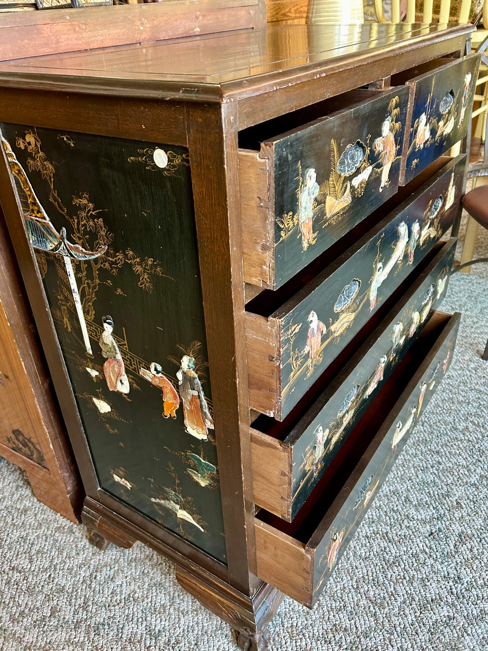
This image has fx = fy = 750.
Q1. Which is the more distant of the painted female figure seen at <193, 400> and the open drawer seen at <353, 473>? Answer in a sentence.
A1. The open drawer is farther.

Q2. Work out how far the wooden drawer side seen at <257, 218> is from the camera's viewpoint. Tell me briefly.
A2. Approximately 85.7 cm.

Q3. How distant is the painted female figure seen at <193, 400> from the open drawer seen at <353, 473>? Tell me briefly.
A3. Just about 34.8 cm.

